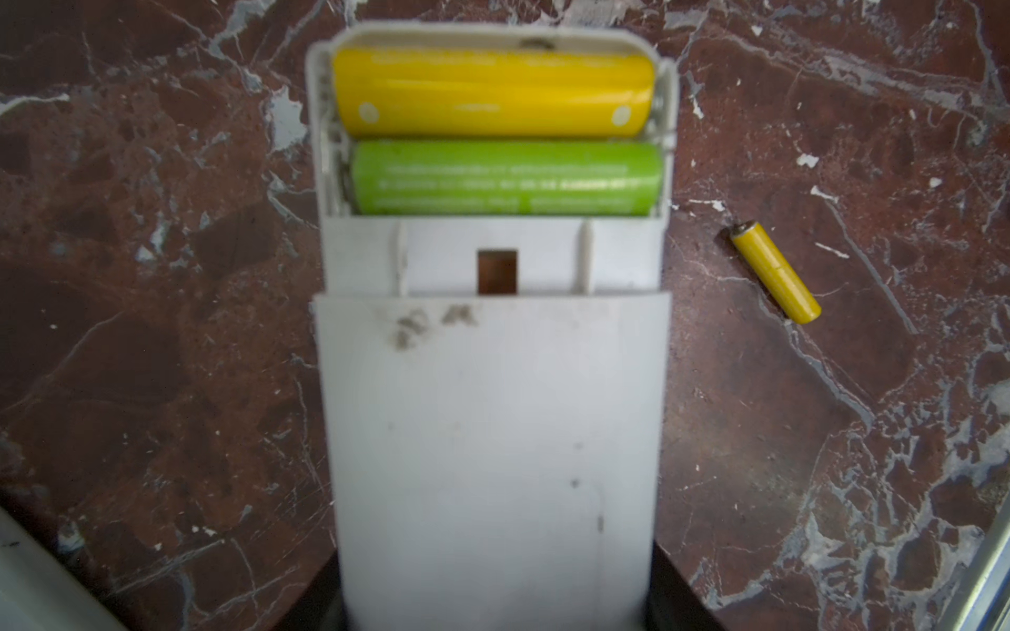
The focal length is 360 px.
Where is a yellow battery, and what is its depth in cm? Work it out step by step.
Pixel: (748, 235)
Endpoints: (740, 224), (810, 321)
Apparent size = √((810 - 740)² + (321 - 224)²) = 120 px
Real size ≈ 4.5 cm
Depth = focal length × real size / apparent size = 360 × 4.5 / 120 = 13.5 cm
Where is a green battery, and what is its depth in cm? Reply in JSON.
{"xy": [510, 187], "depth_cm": 4.9}
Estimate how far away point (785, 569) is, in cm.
15.2
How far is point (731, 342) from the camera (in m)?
0.146
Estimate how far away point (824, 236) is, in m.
0.146
